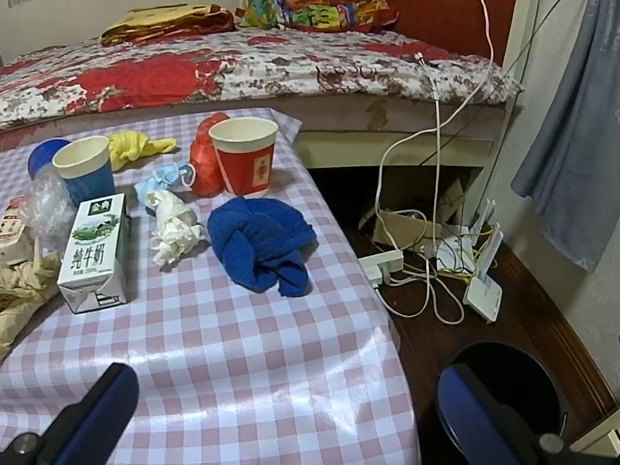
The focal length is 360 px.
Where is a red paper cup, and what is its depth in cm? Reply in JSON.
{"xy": [246, 154], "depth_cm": 35.7}
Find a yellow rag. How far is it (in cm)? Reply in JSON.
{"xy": [135, 146], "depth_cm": 45.0}
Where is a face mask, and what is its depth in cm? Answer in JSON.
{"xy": [160, 181], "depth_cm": 37.2}
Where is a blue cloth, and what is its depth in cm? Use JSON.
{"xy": [263, 240], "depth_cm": 30.1}
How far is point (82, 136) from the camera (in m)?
0.574
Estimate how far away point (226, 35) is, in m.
1.025
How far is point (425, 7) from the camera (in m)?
1.011
